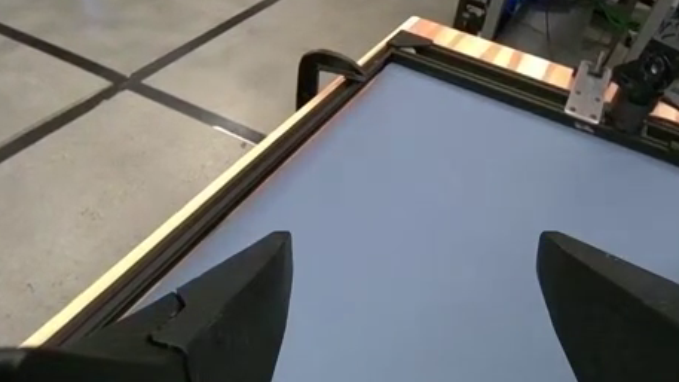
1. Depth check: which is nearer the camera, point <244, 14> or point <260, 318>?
point <260, 318>
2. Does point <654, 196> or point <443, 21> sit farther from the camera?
point <443, 21>
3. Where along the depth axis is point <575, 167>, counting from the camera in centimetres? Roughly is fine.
61cm
